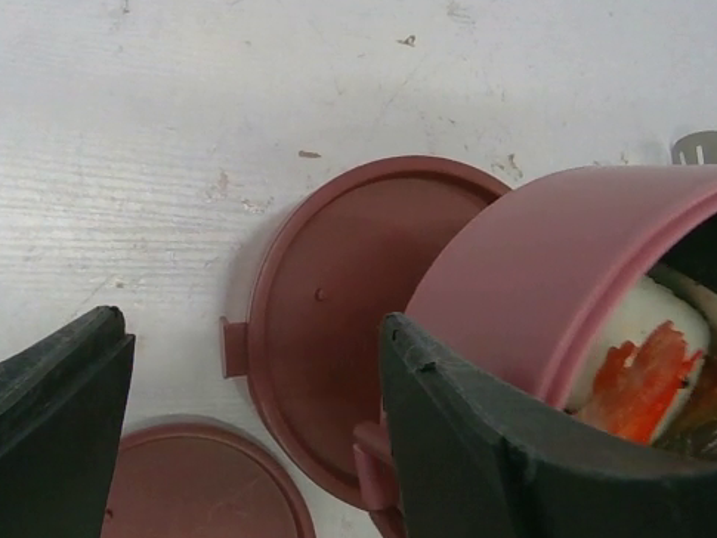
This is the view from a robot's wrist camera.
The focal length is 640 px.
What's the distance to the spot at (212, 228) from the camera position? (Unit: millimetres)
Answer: 333 millimetres.
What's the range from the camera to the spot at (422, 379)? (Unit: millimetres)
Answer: 108 millimetres.
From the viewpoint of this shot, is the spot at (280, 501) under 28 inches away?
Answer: Yep.
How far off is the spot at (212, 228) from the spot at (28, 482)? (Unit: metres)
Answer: 0.255 metres.
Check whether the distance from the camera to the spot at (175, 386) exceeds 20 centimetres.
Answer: Yep.
